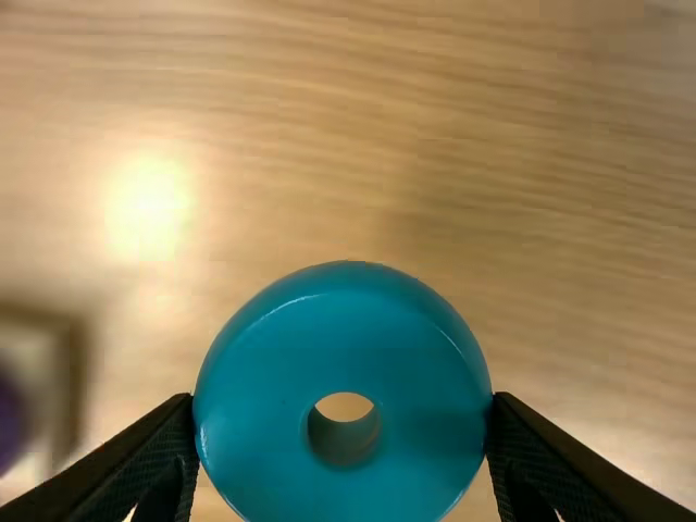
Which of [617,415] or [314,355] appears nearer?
[314,355]

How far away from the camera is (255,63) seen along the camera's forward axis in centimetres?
16.4

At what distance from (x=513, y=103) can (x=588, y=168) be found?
0.042 m

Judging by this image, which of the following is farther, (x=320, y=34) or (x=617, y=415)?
(x=617, y=415)

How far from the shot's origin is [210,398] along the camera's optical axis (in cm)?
8.1

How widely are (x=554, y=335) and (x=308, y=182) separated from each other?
134 millimetres

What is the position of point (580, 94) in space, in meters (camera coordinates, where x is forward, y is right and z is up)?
(0.166, 0.095, 0.067)

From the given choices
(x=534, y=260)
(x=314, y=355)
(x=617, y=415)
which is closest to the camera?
(x=314, y=355)

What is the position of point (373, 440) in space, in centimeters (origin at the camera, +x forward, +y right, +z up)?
(8.9, 0.7, -3.8)

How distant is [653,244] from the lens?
0.184m

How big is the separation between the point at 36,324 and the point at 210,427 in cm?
16.4

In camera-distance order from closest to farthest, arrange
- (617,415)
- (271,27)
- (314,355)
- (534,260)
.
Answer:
(314,355)
(271,27)
(534,260)
(617,415)

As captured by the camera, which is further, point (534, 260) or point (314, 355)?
point (534, 260)

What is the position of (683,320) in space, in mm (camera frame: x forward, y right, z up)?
(194, 159, -27)

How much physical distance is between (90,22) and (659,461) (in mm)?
332

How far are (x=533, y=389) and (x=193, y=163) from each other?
0.622 ft

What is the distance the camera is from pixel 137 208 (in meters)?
0.181

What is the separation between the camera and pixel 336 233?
0.183 metres

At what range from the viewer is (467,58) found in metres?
0.162

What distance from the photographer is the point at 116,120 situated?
17.0 centimetres

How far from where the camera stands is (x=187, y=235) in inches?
7.26

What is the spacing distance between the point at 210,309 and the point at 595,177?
0.177 m

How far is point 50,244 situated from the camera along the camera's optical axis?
186 mm
